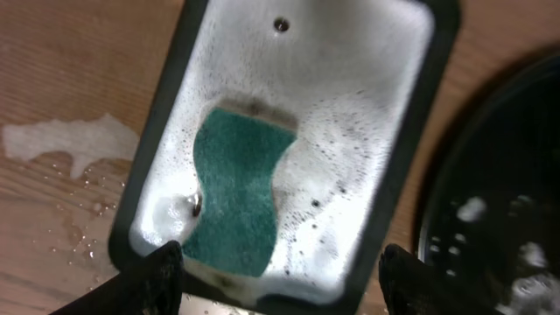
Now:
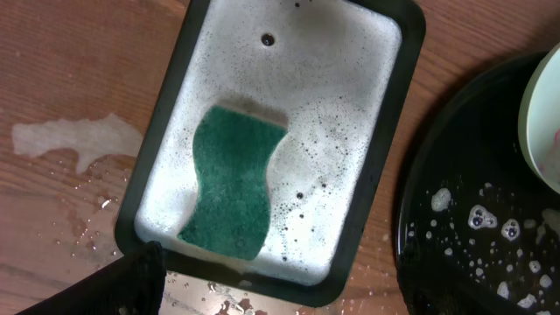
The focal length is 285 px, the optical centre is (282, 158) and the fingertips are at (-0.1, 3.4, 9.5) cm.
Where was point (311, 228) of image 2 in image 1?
[321, 239]
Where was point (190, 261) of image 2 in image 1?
[192, 278]
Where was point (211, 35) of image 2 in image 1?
[214, 24]
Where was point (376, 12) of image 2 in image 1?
out of view
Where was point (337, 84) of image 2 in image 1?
[356, 77]
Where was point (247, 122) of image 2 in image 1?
[251, 126]
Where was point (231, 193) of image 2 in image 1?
[234, 205]
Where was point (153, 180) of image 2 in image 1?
[149, 188]
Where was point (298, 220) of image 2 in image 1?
[310, 231]
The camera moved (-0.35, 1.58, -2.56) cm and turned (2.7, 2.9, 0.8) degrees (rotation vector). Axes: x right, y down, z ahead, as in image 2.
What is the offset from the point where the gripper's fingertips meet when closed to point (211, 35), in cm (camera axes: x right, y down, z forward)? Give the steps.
Match in image 1: (214, 24)
Lens distortion: small
Without the rotation = (214, 24) rotated by (-2.7, -2.9, -0.8) degrees = (198, 39)
Disparity in x = 198 − 211 = -13 px
Pixels from centre = 198 − 282 = -84 px
Depth = (focal length × move right − pixels from centre × move ahead) / disparity = (285 × (-0.35) − (-84) × (-2.56)) / (-13) = (-99.75 − 215.04) / (-13) = -314.79 / (-13) = 24.2 cm
Right of the camera = (x − centre x) × depth / focal length = (211 − 282) × 24.2 / 285 = -6.0 cm
Down from the camera = (y − centre y) × depth / focal length = (35 − 158) × 24.2 / 285 = -10.4 cm
From the fingertips = (right, down, depth) − fingertips = (-6.0, -10.4, 24.2) − (-0.1, 3.4, 9.5) = (-5.9, -13.8, 14.7) cm
Is that point where the fingertips would close? no
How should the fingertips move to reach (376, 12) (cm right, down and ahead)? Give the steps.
Match in image 1: out of view, so can't triangulate
Depth by eye ≈ 25.7 cm
Right of the camera ≈ 8.6 cm
Down from the camera ≈ -13.3 cm
From the fingertips = (right, down, depth) − fingertips = (8.6, -13.3, 25.7) − (-0.1, 3.4, 9.5) = (8.7, -16.7, 16.2) cm
Is that point where the fingertips would close? no
